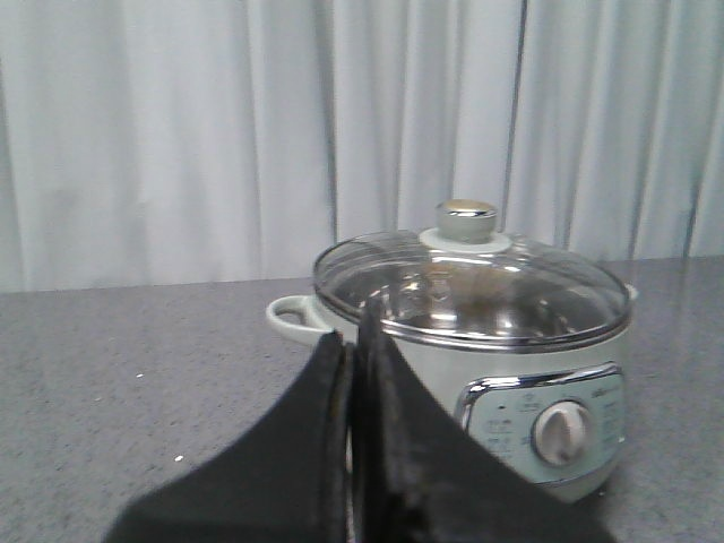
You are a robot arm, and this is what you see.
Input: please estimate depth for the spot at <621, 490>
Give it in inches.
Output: 16.1 inches
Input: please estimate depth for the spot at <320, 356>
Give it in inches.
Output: 4.4 inches
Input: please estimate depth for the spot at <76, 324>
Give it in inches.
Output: 26.3 inches
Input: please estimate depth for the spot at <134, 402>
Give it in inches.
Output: 20.0 inches
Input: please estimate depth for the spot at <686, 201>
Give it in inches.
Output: 39.5 inches
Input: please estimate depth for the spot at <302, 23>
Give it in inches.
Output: 29.6 inches
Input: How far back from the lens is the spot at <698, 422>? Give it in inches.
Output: 19.5 inches
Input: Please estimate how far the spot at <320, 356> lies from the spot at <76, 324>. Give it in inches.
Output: 25.7 inches
